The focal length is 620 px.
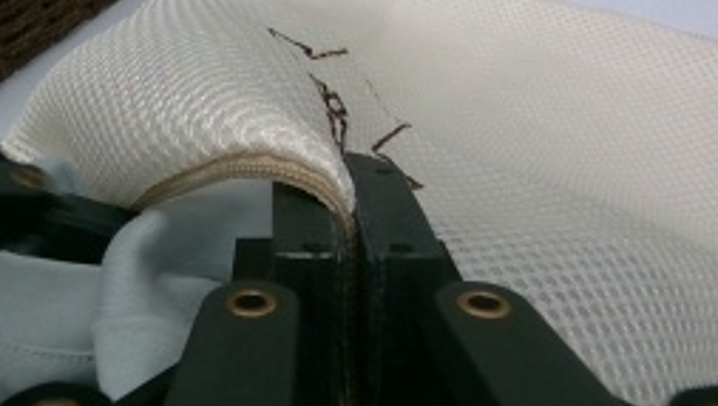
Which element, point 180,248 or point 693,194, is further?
point 693,194

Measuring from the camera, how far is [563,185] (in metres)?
0.243

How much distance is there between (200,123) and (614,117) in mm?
204

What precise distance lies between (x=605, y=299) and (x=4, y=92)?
28.2 centimetres

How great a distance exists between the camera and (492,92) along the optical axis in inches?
10.93

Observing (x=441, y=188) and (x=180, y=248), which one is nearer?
(x=180, y=248)

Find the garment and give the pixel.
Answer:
(35,322)

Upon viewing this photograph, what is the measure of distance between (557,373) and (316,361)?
0.103ft

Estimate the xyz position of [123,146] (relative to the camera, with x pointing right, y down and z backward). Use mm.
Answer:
(-50, -12, -125)

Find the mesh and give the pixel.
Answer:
(586, 109)

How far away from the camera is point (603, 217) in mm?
226

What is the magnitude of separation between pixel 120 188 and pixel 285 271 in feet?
0.220

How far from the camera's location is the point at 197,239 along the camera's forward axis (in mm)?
121

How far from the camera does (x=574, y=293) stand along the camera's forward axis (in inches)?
4.68

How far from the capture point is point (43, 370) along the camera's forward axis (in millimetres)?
97

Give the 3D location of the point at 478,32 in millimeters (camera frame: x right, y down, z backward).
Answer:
(56, -82, -302)

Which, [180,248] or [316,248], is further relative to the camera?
[180,248]

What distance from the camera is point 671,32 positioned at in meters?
0.298

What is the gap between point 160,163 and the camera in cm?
11.8
